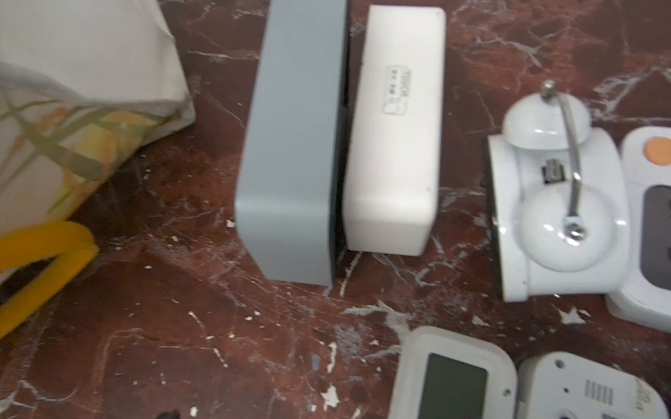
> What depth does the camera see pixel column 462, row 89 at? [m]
0.296
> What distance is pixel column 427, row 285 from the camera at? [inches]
9.5
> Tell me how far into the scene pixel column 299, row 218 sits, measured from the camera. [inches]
6.3
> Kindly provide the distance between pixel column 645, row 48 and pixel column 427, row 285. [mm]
230
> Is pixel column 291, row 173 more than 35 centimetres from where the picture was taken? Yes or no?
no
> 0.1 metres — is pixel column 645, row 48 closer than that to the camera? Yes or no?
no
